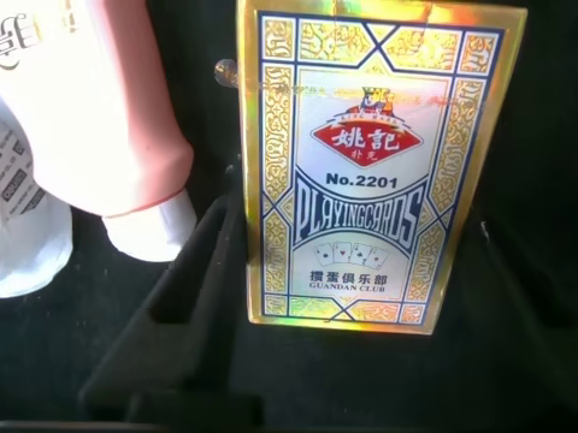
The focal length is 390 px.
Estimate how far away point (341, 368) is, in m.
0.161
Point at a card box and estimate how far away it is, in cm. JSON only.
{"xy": [366, 168], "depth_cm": 9.9}
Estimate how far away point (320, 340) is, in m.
0.157
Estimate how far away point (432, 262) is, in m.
0.113
